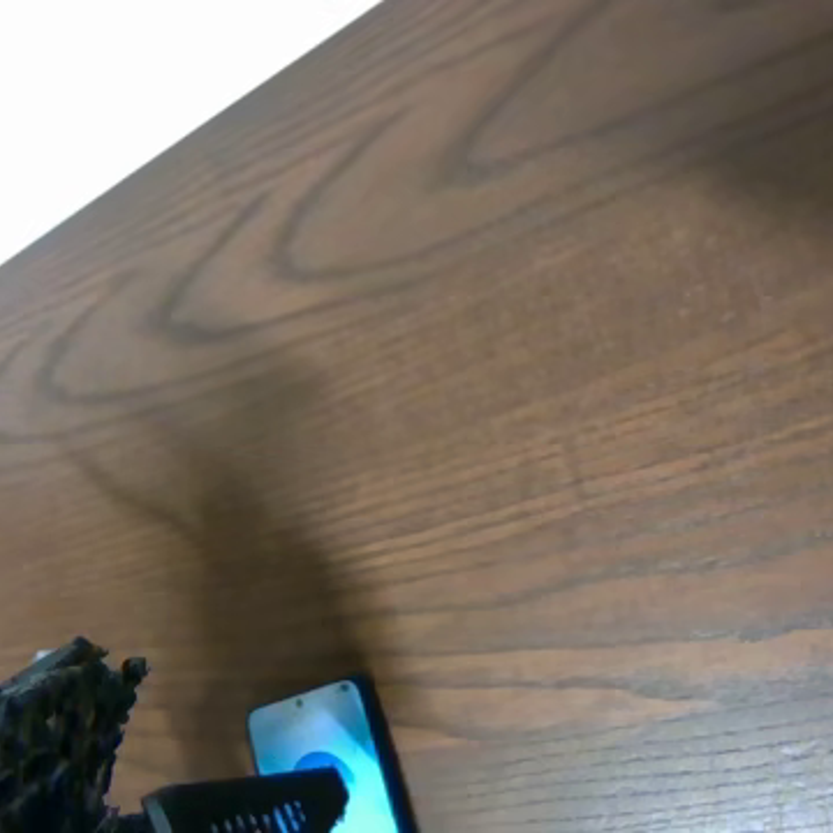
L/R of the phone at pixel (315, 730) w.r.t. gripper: left
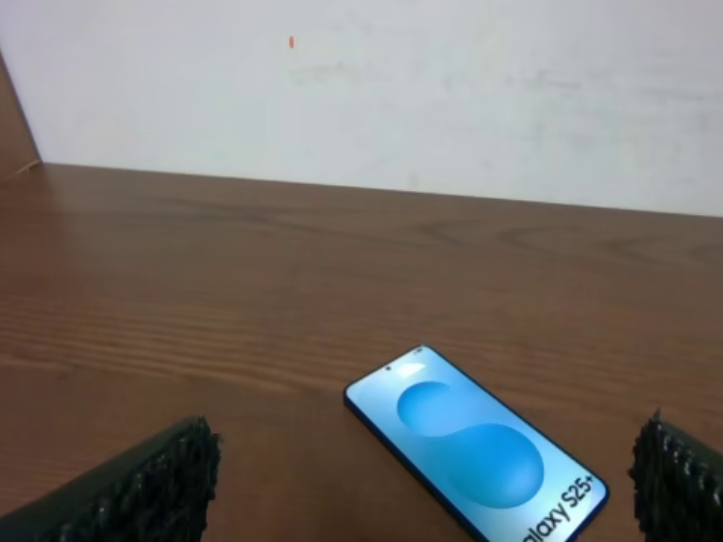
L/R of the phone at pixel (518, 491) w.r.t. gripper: right
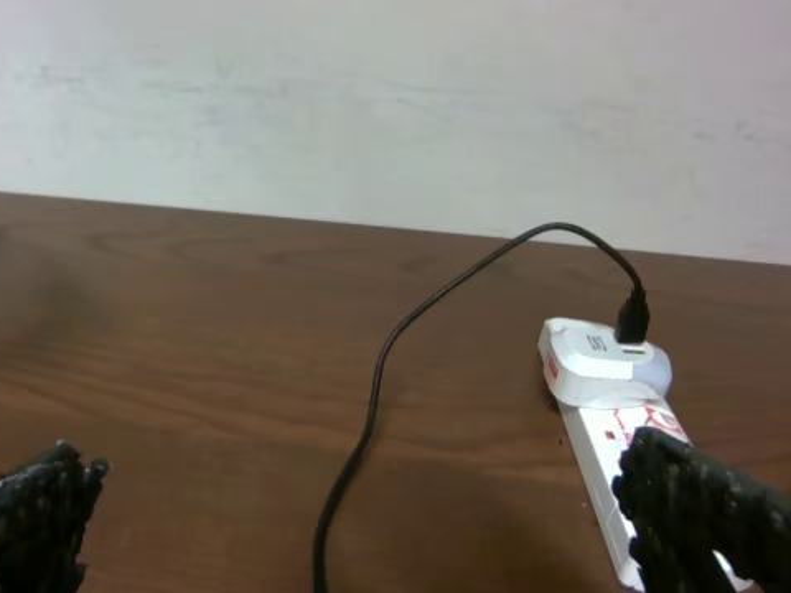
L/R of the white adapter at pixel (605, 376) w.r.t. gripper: right
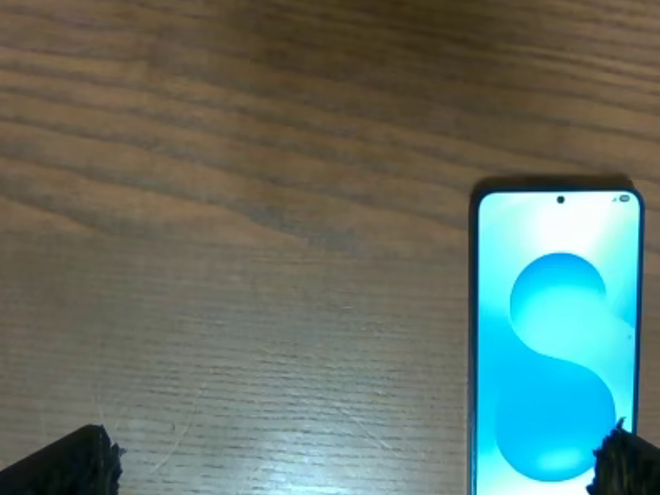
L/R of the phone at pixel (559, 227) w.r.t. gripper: right
